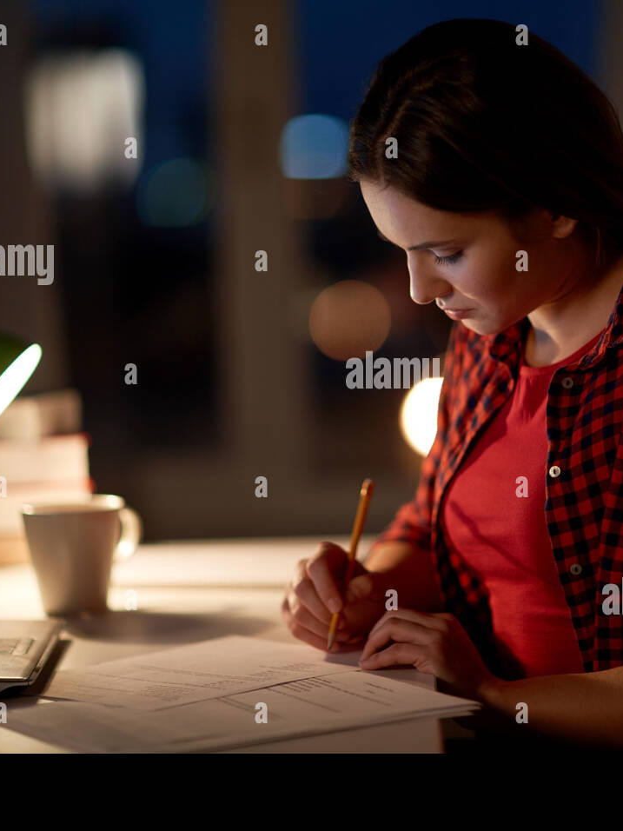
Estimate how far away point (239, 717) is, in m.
0.79
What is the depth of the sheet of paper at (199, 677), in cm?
93.1
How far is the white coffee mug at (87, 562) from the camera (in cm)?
121.1
